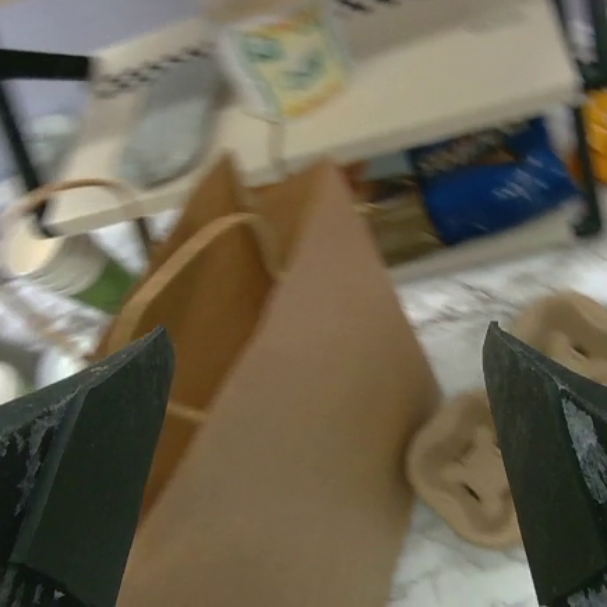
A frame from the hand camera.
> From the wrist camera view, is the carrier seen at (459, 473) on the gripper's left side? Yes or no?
No.
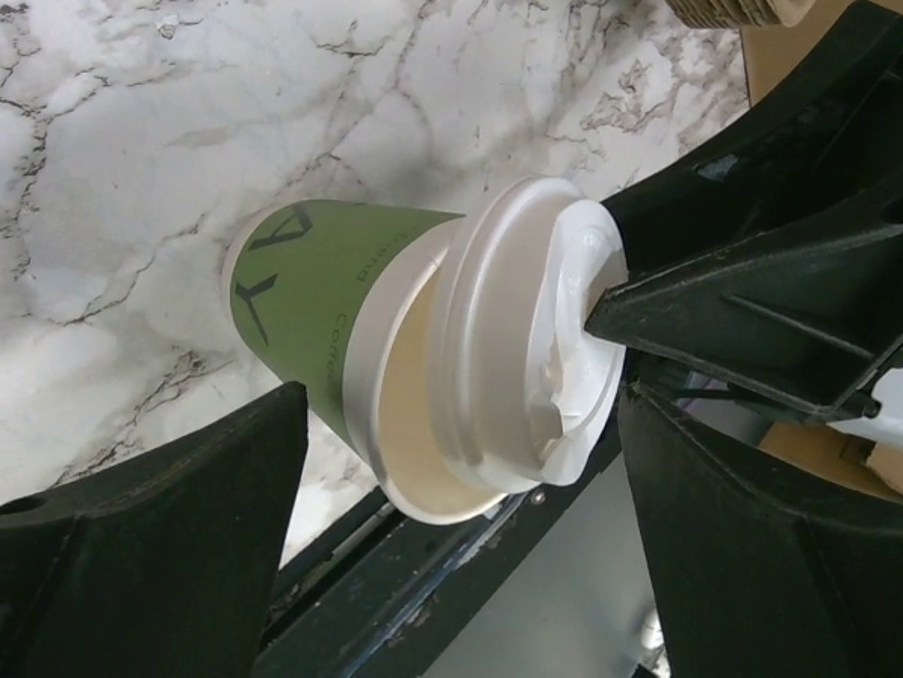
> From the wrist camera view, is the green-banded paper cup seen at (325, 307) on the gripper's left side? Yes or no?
Yes.
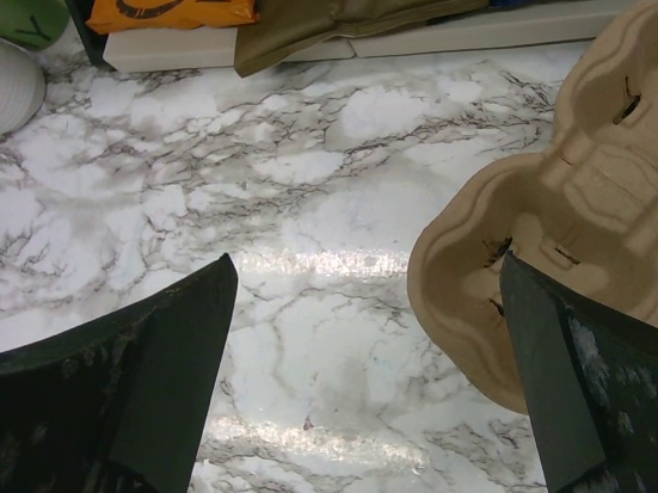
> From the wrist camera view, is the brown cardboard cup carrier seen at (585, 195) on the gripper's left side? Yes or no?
No.
